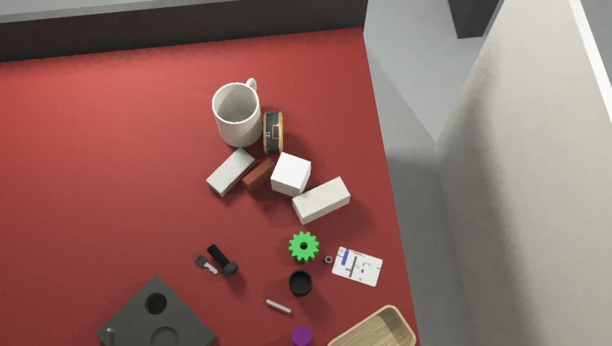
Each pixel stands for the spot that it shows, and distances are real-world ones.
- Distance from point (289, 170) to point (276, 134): 7.5 cm
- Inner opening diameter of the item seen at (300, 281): 3.8 cm
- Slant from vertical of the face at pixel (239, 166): 90°
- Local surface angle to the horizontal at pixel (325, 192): 0°
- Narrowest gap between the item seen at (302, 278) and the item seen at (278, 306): 2.7 cm
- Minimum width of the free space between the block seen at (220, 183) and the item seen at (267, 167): 1.8 cm
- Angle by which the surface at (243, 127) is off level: 90°
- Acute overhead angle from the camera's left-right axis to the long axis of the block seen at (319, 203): 27°
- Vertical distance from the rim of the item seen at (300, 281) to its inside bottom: 3.2 cm
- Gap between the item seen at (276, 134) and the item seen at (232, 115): 0.8 cm
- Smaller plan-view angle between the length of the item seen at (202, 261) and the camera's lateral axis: 36°
